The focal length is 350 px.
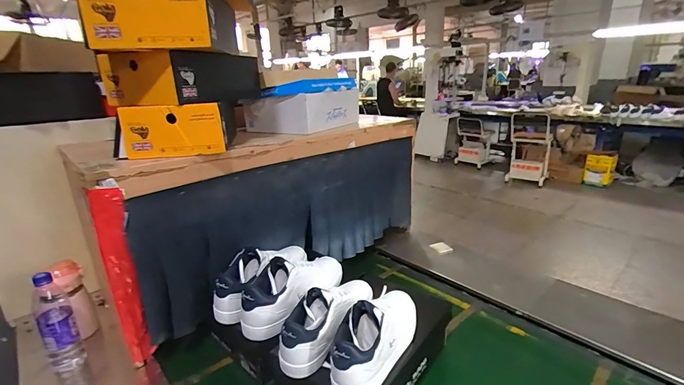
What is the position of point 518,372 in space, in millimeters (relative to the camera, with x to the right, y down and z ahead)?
(390, 397, 774)

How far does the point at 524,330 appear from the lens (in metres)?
0.88

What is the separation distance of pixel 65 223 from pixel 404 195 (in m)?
1.06

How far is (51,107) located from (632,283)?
2.92m

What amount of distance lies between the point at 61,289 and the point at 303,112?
2.331 feet

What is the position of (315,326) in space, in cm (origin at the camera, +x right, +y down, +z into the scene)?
(-4.8, 24.9, 65.3)

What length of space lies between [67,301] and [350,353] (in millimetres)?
687

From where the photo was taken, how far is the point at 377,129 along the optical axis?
3.705ft

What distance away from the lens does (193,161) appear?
2.431 ft

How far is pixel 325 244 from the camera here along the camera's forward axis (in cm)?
106.6

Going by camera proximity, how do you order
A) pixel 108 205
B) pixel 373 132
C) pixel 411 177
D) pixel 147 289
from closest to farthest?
pixel 108 205
pixel 147 289
pixel 373 132
pixel 411 177

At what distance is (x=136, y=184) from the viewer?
676 millimetres

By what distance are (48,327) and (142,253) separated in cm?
23.5

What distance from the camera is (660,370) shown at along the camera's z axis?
764 millimetres

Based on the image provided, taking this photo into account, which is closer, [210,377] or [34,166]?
[210,377]

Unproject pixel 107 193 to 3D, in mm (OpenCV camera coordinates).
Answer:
(-430, 2, 645)

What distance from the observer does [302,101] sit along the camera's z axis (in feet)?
3.15

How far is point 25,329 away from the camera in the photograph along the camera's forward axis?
878 mm

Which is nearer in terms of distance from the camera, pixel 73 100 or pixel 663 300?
pixel 73 100

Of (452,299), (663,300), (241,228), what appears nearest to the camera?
(241,228)

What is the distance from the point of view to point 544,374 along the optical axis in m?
0.76

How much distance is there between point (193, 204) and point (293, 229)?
0.29m

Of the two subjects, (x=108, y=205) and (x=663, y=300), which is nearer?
(x=108, y=205)
